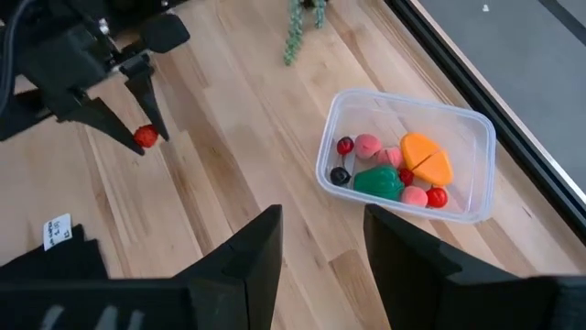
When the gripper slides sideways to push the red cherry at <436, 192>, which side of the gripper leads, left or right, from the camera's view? right
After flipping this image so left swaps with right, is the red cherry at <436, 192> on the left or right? left
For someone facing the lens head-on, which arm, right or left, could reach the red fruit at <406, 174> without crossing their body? left
